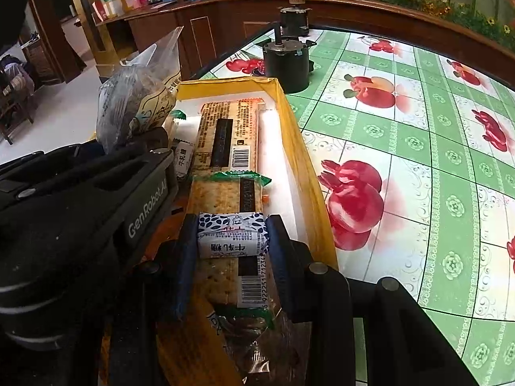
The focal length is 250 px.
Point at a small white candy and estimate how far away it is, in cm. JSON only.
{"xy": [230, 237], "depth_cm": 11.2}
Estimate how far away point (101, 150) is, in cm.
13.4
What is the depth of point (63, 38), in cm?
260.3
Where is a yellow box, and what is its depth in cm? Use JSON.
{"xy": [308, 161], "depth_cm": 15.4}
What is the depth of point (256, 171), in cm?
18.6
